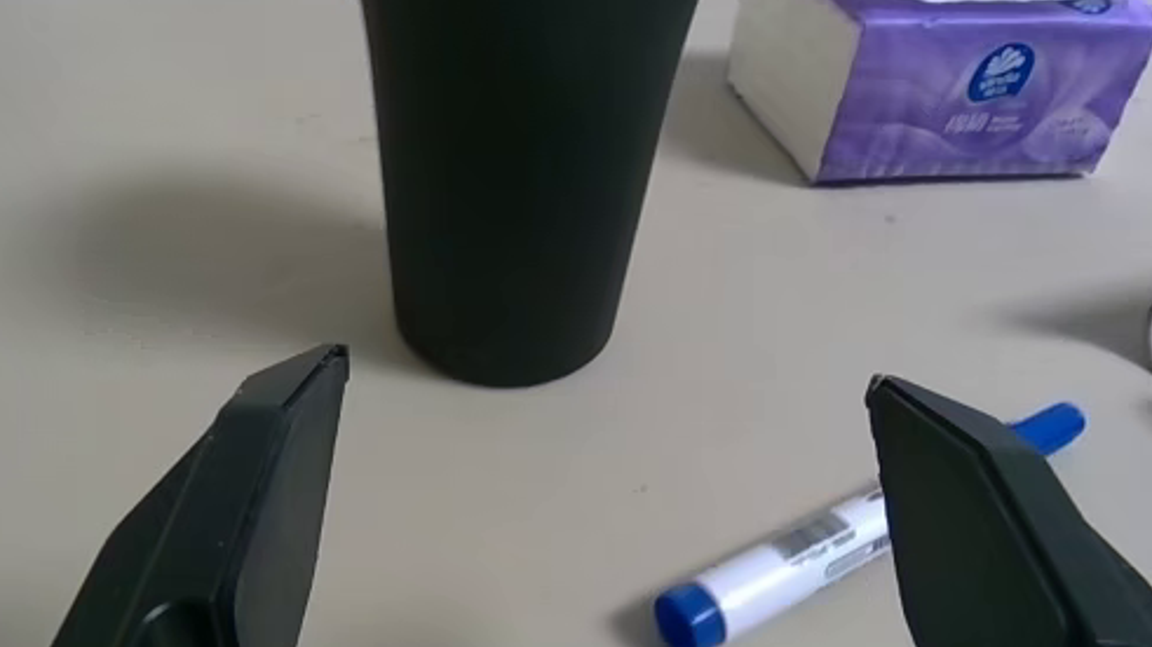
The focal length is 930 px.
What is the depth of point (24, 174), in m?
0.324
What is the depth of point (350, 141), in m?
0.350
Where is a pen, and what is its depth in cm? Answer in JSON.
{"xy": [754, 587], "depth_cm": 17.9}
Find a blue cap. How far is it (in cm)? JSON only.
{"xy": [686, 613], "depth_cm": 17.3}
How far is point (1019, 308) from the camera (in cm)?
28.2
